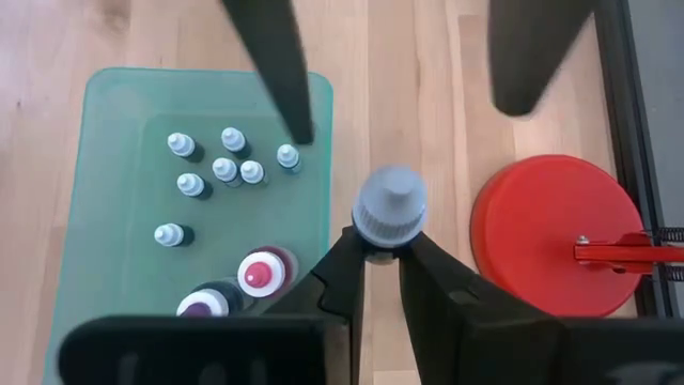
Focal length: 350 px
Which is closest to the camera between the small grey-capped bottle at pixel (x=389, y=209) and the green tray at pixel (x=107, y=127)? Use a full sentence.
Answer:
The small grey-capped bottle at pixel (x=389, y=209) and the green tray at pixel (x=107, y=127) differ in depth, and the closer of them is the small grey-capped bottle.
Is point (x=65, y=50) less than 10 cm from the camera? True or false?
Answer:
False.
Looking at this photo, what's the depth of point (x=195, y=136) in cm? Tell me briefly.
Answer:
Point (x=195, y=136) sits 32.4 cm from the camera.
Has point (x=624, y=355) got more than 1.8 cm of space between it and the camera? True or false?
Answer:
True.
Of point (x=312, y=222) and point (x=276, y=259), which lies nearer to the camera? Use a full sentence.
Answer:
Of point (x=312, y=222) and point (x=276, y=259), the camera is closer to point (x=276, y=259).
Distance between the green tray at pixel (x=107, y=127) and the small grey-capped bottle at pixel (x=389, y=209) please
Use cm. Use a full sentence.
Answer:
Between the green tray at pixel (x=107, y=127) and the small grey-capped bottle at pixel (x=389, y=209), the distance is 31.6 cm.
